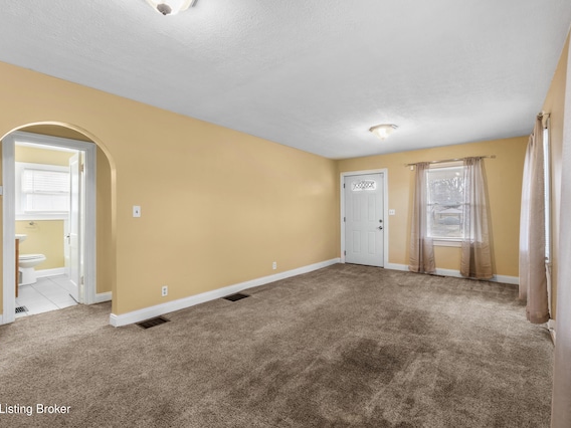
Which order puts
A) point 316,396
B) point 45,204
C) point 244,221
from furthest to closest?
point 45,204 → point 244,221 → point 316,396

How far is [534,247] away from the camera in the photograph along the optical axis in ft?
10.1

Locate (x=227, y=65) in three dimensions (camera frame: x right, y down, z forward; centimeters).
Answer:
(-51, -131, 255)

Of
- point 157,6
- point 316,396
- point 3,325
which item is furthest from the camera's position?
point 3,325

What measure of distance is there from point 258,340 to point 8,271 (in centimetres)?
288

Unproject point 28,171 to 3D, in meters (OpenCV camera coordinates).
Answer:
(-4.91, -0.82, 5.43)

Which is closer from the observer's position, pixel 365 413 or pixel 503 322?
pixel 365 413

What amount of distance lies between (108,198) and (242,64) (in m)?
2.91

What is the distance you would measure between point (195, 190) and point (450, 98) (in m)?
3.35

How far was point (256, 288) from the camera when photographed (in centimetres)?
473

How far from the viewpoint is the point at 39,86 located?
2.64 m

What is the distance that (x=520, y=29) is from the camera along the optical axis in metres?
2.09

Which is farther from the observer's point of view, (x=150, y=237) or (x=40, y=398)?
(x=150, y=237)

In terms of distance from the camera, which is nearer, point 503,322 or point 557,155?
point 557,155

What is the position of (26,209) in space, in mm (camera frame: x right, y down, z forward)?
(-4936, -87, 5417)

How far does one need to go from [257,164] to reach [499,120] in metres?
3.60

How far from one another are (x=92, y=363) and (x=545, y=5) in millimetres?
4163

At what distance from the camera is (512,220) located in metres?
5.06

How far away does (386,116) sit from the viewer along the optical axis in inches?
153

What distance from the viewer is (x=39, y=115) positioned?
2644 millimetres

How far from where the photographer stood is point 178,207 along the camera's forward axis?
3773mm

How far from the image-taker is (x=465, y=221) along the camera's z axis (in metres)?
5.34

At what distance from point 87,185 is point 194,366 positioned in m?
3.03
